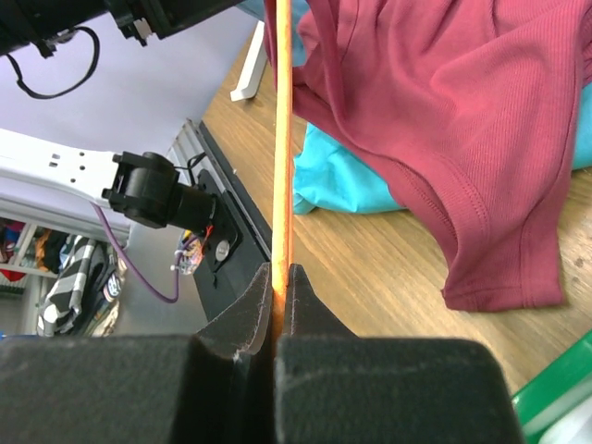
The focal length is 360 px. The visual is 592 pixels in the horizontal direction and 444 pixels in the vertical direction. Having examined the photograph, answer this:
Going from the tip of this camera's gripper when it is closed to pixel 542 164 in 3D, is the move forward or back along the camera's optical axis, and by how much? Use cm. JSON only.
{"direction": "forward", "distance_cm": 4.8}

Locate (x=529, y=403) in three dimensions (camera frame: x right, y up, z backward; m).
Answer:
(0.105, -0.082, -0.163)

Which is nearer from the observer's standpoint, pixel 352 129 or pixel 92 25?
pixel 352 129

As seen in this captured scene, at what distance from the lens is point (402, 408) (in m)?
0.030

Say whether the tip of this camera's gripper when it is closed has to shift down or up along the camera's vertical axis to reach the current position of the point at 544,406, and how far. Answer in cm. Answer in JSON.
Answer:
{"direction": "down", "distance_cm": 6.2}

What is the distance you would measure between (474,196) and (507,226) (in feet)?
0.100

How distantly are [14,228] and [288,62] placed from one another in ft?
8.759

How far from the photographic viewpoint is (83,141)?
2.281ft

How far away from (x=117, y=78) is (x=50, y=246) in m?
1.934

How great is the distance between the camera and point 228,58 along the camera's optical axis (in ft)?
2.325

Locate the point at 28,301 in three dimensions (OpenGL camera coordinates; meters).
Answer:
(-1.834, -0.523, -2.435)

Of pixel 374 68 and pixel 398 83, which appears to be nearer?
pixel 398 83

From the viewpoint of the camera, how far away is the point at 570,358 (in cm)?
15.7

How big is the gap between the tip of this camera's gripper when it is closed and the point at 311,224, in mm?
247

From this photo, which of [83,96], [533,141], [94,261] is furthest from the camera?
[94,261]

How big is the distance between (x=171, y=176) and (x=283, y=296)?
41.5 cm

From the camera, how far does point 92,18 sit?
0.216 m

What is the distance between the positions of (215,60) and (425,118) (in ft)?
1.878

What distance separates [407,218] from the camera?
0.308m

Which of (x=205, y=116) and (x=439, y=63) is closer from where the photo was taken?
(x=439, y=63)

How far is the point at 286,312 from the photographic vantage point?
9.4 centimetres

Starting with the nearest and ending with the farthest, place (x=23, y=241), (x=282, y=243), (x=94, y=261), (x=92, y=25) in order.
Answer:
(x=282, y=243) → (x=92, y=25) → (x=94, y=261) → (x=23, y=241)

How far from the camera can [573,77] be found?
0.184m

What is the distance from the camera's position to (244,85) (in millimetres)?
561

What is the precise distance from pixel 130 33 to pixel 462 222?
21.5cm

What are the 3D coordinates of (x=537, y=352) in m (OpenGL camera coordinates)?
(0.144, -0.078, -0.216)

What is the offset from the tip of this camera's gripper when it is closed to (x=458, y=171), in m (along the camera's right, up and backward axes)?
(0.099, 0.050, -0.061)
